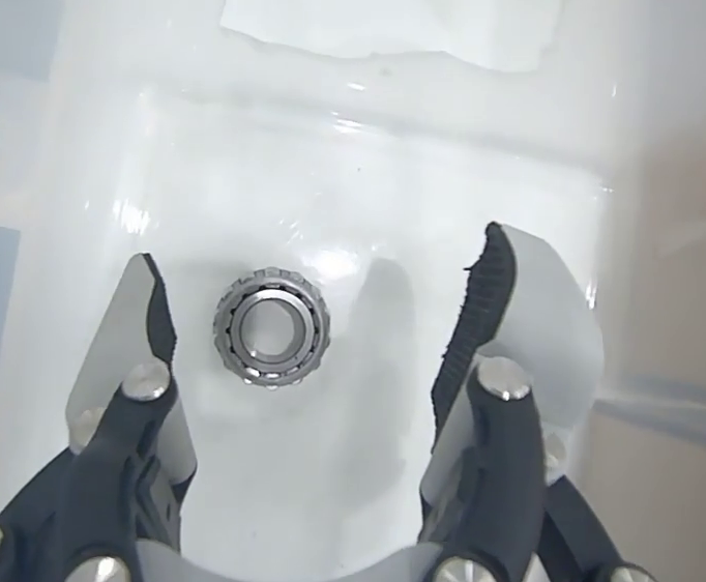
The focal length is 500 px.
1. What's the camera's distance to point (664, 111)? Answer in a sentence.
That's 13.5 cm.
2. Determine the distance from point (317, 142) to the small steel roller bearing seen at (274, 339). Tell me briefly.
Around 6.7 cm.
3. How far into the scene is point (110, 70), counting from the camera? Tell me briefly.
Depth: 15.4 cm.
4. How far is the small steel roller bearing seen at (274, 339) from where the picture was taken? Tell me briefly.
15.9 cm, roughly.
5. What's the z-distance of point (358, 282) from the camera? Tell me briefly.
16.9 cm, roughly.
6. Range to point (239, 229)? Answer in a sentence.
I'd estimate 16.3 cm.
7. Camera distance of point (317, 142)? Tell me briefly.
16.6 cm from the camera.
